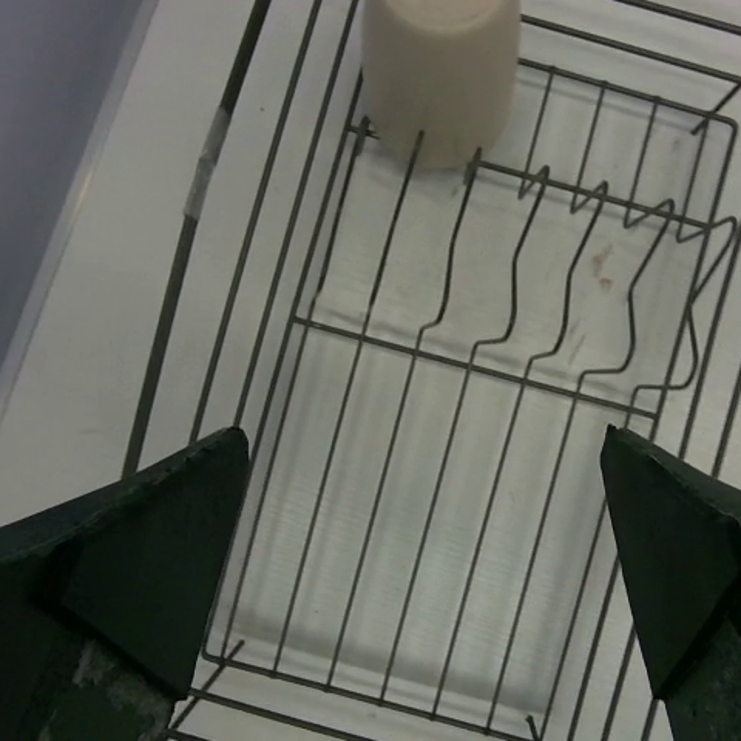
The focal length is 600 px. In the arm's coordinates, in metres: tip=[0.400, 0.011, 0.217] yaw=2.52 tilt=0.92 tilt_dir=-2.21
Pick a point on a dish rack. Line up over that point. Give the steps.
Dish rack: at (423, 343)
Where the gripper would land: (428, 446)
Gap right in the picture ≈ -0.003 m
Gap up in the picture ≈ 0.059 m
Picture right, in the arm's axes = (cos(yaw), sin(yaw)) = (cos(2.52), sin(2.52)) = (-0.813, 0.582)
Picture up, in the arm's axes = (-sin(yaw), cos(yaw)) = (-0.582, -0.813)
Move = gap right * picture right + gap up * picture up = -0.003 * (-0.813, 0.582) + 0.059 * (-0.582, -0.813) = (-0.032, -0.050) m
New position = tip + move = (0.400, 0.011) + (-0.032, -0.050) = (0.368, -0.039) m
Distance to move = sqrt((-0.032)^2 + (-0.050)^2) = 0.059 m
Lined up before moving (within 0.02 m)? 0.059 >= 0.02, so no
